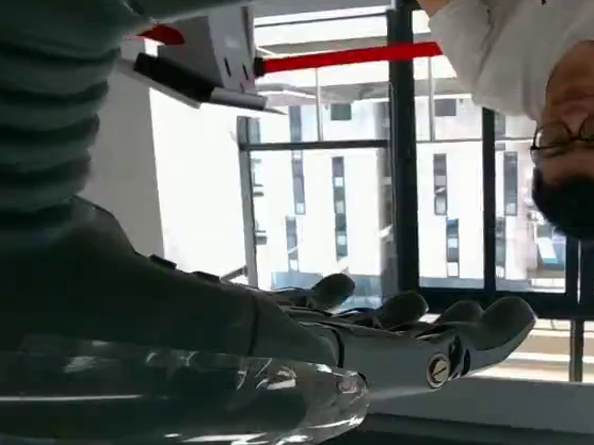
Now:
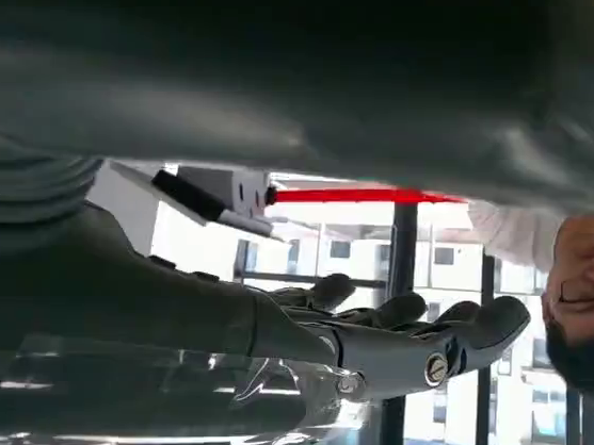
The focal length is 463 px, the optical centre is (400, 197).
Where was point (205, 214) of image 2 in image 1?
[195, 95]
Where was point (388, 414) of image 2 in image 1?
[404, 260]
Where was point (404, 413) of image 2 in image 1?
[419, 257]
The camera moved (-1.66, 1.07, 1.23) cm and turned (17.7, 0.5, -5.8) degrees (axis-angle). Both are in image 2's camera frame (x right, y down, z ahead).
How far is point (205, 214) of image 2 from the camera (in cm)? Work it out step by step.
Same point in image 1: (195, 95)
Lens distortion: small
Without the rotation = (195, 95) rotated by (-17.7, -0.5, 5.8) degrees = (199, 219)
Parallax in x = 199 - 205 = -6 px, too small to triangulate
Depth ≈ 106.5 cm
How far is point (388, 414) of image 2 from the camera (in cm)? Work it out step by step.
Same point in image 1: (404, 260)
Lens distortion: small
Without the rotation = (404, 260) rotated by (-17.7, -0.5, 5.8) degrees = (385, 417)
Parallax in x = 385 - 388 = -3 px, too small to triangulate
Depth ≈ 328.3 cm
